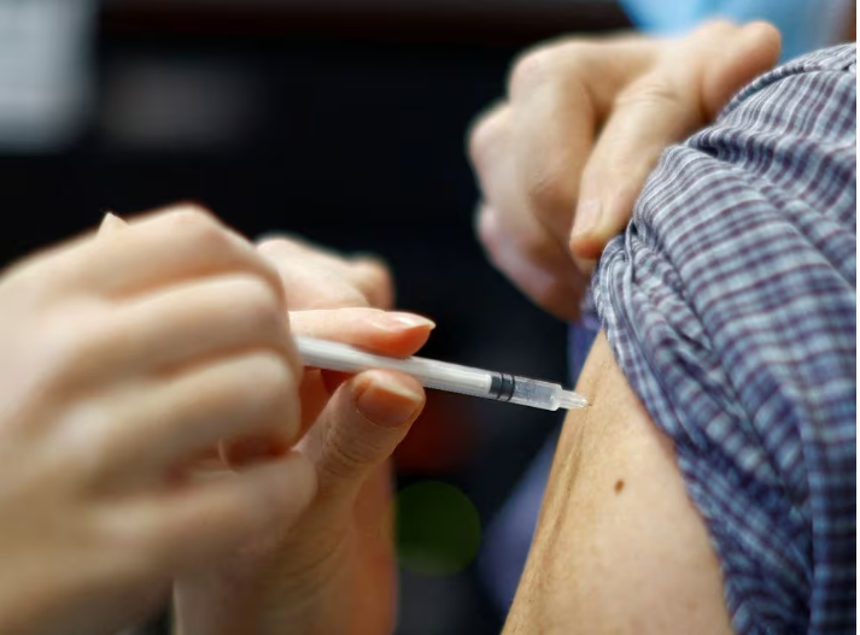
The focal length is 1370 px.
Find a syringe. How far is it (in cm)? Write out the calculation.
Location: (443, 375)
Opposite edges: (298, 346), (588, 404)
Size in pixels = √((588 − 298)² + (404 − 346)²) = 296 px
Actual size ≈ 7.8 cm
Distance = focal length × actual size ÷ size in pixels = 1370 × 7.8 ÷ 296 = 36.1 cm
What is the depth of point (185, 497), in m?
0.309
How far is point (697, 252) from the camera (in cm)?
33.9
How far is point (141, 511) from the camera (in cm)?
30.3
